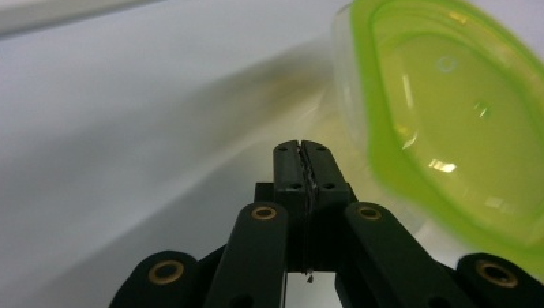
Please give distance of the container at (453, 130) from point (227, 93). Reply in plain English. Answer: 5.6 inches
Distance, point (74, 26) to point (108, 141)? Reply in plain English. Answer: roughly 2.2 inches
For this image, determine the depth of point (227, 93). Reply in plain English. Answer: It's about 5.4 inches away.
